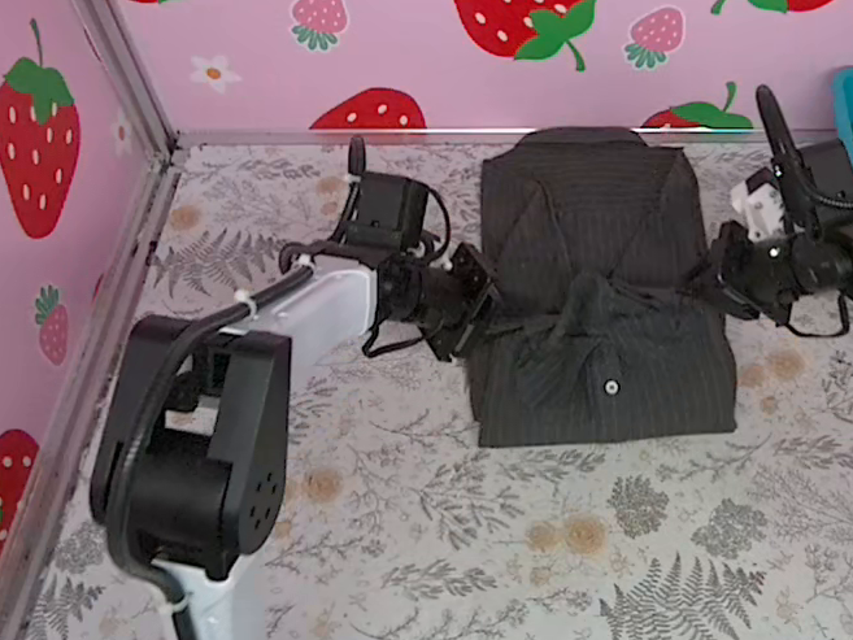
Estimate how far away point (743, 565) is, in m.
0.89
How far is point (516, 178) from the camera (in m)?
1.18
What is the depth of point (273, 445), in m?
0.56
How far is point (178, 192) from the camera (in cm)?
118.4
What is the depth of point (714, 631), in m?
0.85
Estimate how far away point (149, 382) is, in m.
0.54
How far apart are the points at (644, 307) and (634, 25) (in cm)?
39.1
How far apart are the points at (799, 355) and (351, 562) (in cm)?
50.8
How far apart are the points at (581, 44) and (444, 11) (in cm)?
17.2
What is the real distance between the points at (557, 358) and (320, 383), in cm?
26.2
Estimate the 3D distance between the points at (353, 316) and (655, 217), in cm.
50.2
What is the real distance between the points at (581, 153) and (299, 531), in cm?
55.0
